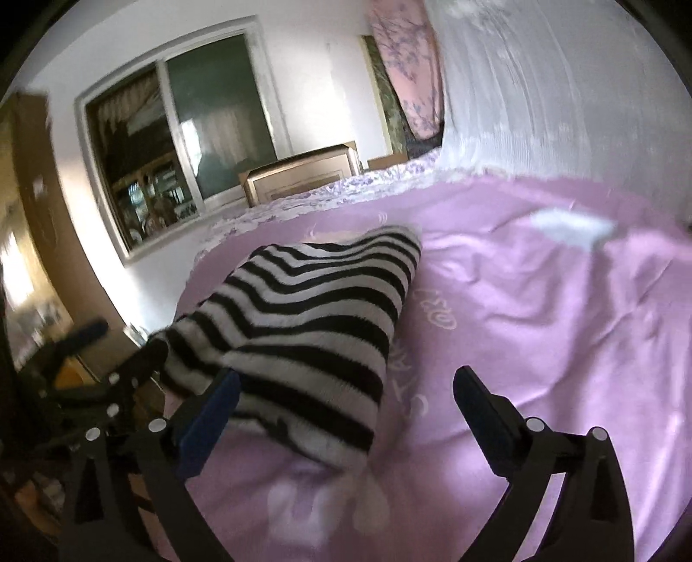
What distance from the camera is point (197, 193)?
1320mm

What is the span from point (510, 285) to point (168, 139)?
1785mm

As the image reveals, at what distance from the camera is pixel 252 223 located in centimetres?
61.7

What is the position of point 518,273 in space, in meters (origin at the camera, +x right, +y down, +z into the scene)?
(0.199, -0.022, 0.268)

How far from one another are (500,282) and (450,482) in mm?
219

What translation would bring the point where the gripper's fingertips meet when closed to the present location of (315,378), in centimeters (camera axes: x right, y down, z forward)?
(-2.1, 1.3, 2.0)

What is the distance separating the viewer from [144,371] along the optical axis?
5.86 inches

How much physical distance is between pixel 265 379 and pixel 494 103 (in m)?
0.881

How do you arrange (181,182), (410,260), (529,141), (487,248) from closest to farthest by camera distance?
(410,260) < (487,248) < (529,141) < (181,182)

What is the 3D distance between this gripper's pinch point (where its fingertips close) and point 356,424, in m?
0.038

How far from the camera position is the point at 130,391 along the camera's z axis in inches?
5.60

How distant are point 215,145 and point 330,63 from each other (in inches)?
32.16

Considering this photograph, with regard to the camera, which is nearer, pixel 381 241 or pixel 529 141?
pixel 381 241

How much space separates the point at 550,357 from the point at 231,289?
0.918 ft

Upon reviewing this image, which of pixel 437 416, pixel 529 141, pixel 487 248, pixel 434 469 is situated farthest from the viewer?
pixel 529 141

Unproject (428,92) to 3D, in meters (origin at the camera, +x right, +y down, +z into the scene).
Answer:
(0.373, -0.951, 0.959)

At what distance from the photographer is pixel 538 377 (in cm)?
15.2

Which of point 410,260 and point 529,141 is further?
point 529,141

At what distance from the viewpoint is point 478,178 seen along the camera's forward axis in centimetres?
57.2

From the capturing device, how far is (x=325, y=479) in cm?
12.5

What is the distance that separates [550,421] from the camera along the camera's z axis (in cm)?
12.2

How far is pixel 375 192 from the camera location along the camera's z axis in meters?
0.639

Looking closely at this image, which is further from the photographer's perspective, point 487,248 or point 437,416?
point 487,248

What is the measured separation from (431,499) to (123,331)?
1797 millimetres

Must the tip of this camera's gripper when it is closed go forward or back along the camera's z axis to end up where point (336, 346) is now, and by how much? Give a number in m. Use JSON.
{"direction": "forward", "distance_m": 0.036}

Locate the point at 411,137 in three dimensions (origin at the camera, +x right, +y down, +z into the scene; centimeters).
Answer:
(35.0, -87.2, 129.0)

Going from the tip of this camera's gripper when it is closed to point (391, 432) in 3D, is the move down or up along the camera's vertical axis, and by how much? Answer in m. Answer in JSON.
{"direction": "down", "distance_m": 0.052}
